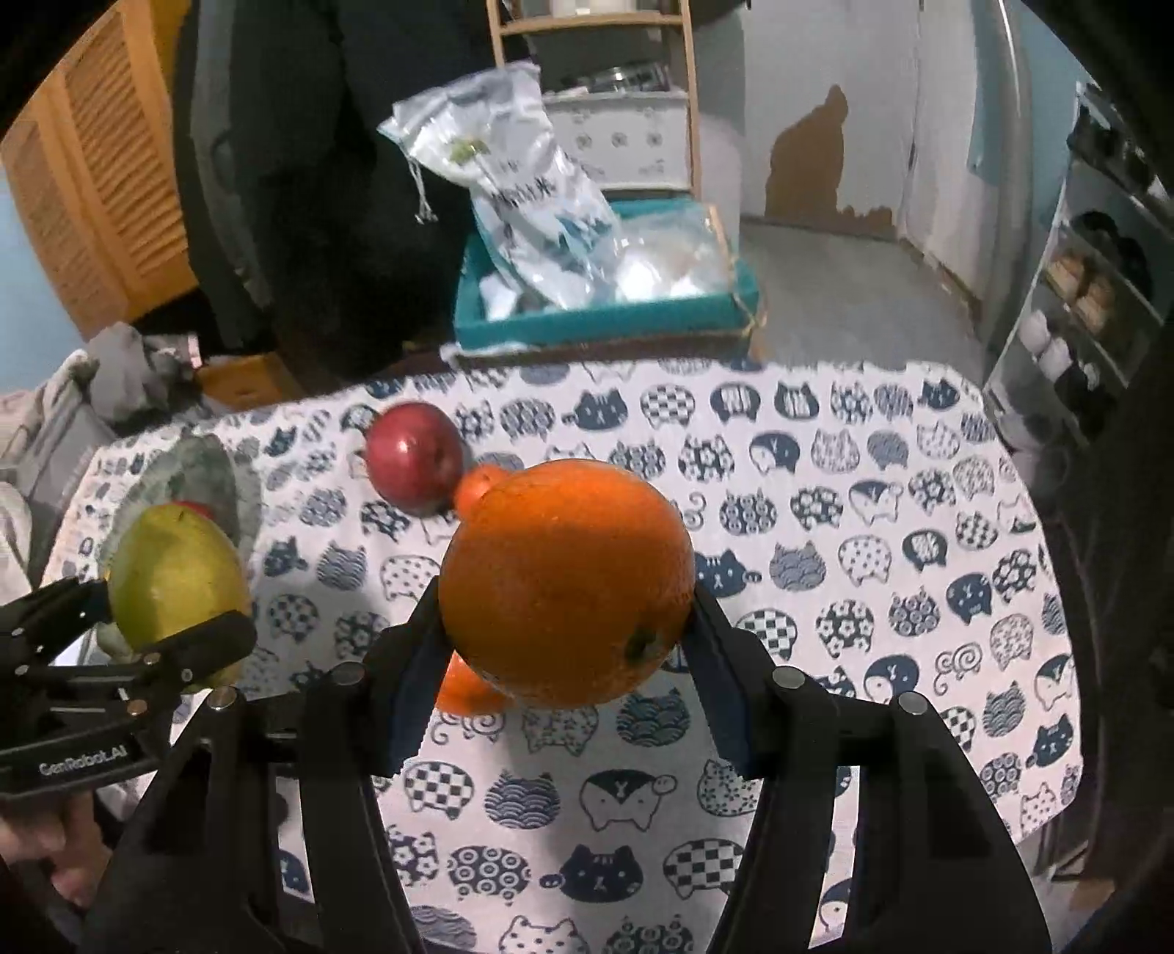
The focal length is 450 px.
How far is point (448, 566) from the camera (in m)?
0.10
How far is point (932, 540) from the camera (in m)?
0.24
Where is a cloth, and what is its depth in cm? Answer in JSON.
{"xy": [858, 511], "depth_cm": 27.4}
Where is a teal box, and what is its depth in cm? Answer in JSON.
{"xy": [706, 312], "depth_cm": 46.5}
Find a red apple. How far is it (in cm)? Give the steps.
Location: (413, 445)
Endpoints: (390, 502), (437, 408)
Apparent size = √((437 − 390)² + (502 − 408)²) = 105 px
Physical size ≈ 6.8 cm
Distance from the camera = focal length × physical size / apparent size = 450 × 6.8 / 105 = 29.1 cm
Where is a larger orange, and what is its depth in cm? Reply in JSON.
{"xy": [569, 571], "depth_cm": 8.4}
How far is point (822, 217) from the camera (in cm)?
127.3
